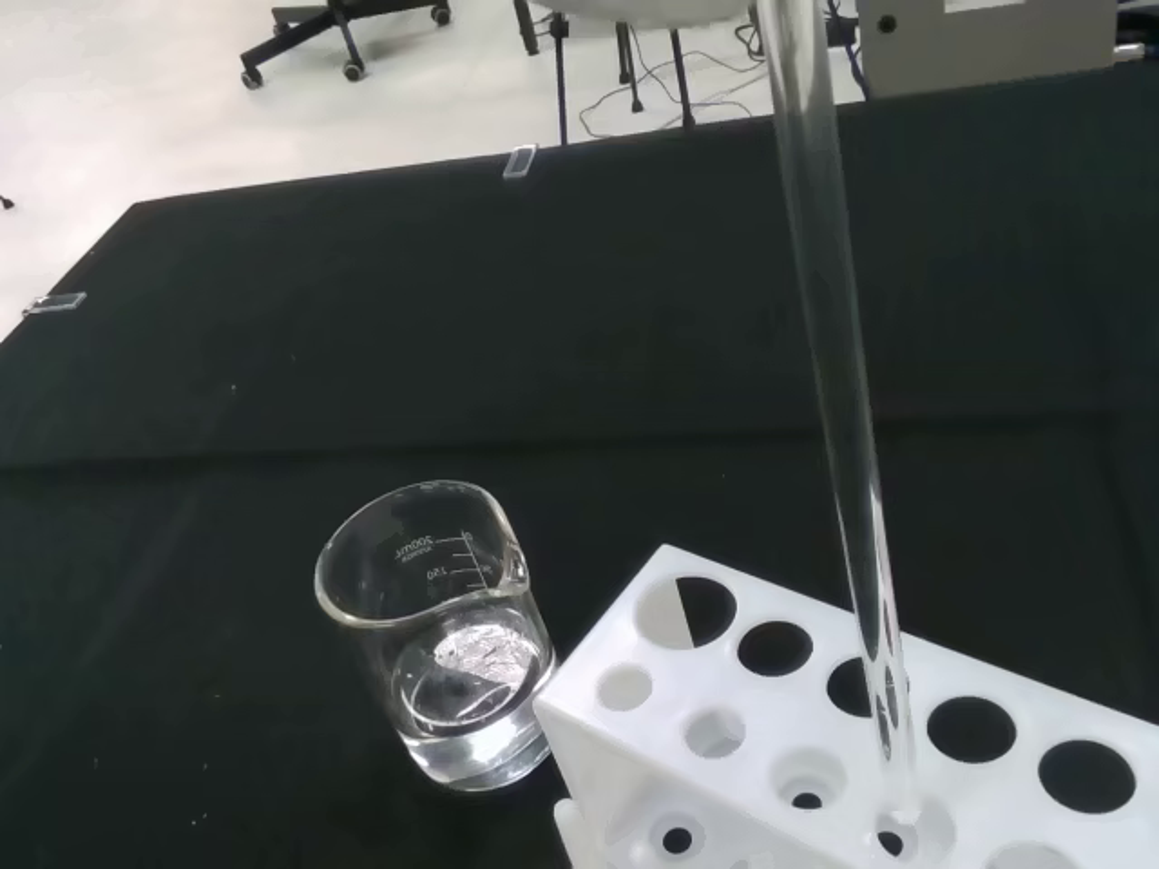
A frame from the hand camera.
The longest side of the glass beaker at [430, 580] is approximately 11.3 centimetres.
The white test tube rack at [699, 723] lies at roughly 30.6 centimetres from the camera.
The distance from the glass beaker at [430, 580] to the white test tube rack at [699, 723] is 14.9 centimetres.
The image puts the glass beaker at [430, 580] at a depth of 42.2 centimetres.
